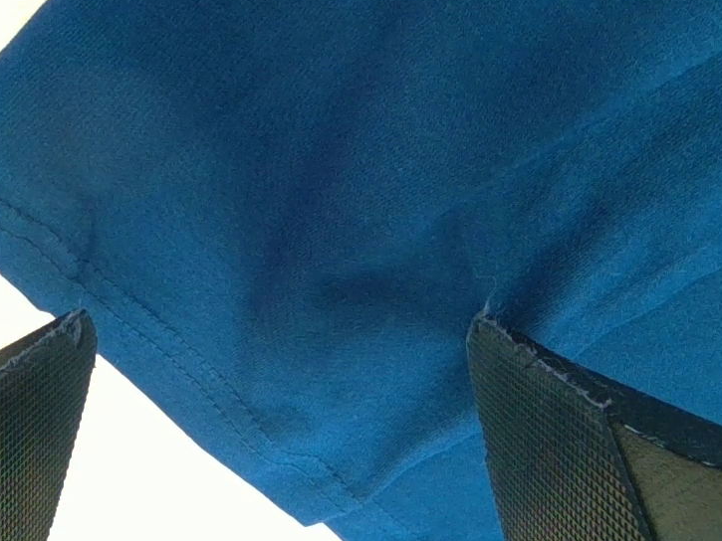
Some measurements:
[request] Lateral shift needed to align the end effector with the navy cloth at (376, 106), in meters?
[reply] My estimate is 0.019 m to the right.
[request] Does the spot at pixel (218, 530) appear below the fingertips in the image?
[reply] Yes.
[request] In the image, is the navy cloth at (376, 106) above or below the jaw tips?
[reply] The navy cloth at (376, 106) appears above the jaw tips in the image.
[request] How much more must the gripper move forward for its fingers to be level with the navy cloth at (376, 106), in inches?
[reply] Around 0.7 in forward.
